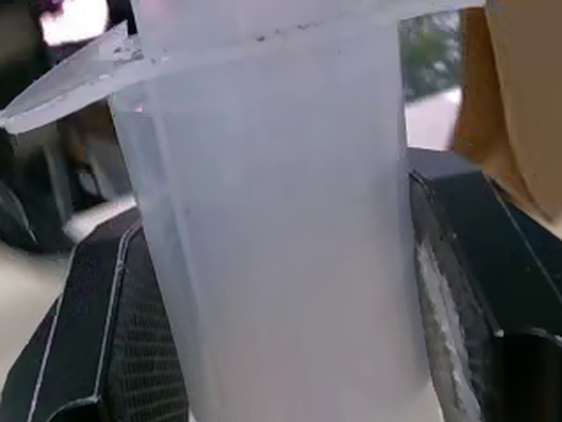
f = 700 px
A string stretched from pixel (98,236) to the syringe barrel at (265,227) would measure 2.1 cm.
The Euclidean distance from pixel (296,293) to pixel (431,181) measures 2.1 cm.
The distance separating pixel (447,281) and pixel (300,355) is roughly 1.9 cm.
The depth at pixel (442,327) is 8.0 cm.
The syringe barrel at (265,227) sits 7.7 cm from the camera.
Looking through the camera, pixel (431,181) is about 8.6 cm away.
In camera coordinates, pixel (300,355) has a depth of 8.3 cm.
